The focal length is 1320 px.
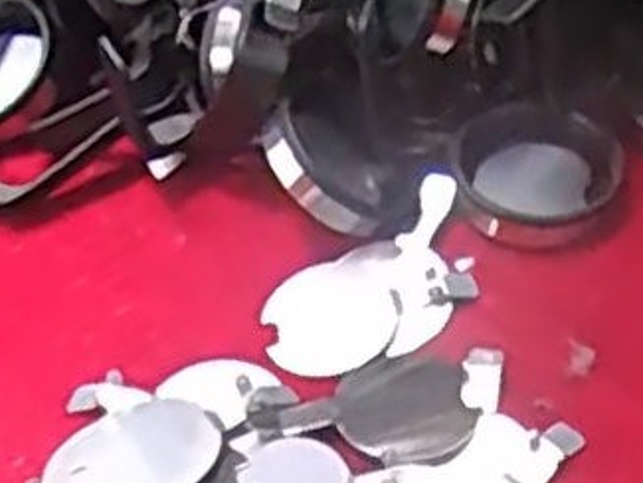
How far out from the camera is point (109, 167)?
2.015ft

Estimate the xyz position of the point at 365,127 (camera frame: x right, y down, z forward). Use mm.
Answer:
(19, -48, 563)

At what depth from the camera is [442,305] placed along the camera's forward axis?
53.4cm

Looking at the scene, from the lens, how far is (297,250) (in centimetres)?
56.1

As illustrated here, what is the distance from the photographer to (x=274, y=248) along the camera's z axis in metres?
0.564

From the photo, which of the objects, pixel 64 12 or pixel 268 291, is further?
pixel 64 12

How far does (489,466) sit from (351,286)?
0.357 feet

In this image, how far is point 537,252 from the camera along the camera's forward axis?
55.3 cm

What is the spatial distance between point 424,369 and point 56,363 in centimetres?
14.8

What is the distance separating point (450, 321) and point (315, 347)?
5.5cm

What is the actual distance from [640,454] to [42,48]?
350mm

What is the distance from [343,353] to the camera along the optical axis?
52.5 centimetres

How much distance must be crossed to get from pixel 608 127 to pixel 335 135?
0.124 metres

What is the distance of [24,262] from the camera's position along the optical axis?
0.581m

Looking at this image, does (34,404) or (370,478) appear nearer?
(370,478)

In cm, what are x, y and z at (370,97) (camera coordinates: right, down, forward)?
(2.1, -6.1, 56.3)

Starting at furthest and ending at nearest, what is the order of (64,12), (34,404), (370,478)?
(64,12) → (34,404) → (370,478)

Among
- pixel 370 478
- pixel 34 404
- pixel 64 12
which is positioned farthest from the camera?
pixel 64 12

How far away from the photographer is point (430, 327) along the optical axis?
531mm

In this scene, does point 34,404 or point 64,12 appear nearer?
point 34,404

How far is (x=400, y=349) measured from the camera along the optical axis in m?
0.525

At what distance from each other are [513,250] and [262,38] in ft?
0.450

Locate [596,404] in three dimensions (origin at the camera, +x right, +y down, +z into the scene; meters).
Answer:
(0.104, 0.061, 0.492)
